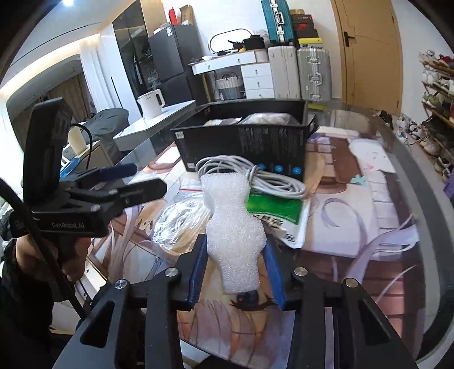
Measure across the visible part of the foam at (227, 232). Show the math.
Actual size ≈ 3.8 cm
Opposite edges: (206, 235), (263, 229)
Size in pixels = √((263 - 206)² + (235 - 229)²) = 57 px
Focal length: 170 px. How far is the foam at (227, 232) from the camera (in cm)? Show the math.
Depth = focal length · actual size / size in pixels = 170 · 3.8 / 57 = 11.3 cm
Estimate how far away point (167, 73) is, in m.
1.84
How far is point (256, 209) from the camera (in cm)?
16.5
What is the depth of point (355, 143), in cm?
24.9
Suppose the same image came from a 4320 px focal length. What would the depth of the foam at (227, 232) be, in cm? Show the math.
Depth = focal length · actual size / size in pixels = 4320 · 3.8 / 57 = 288.0 cm
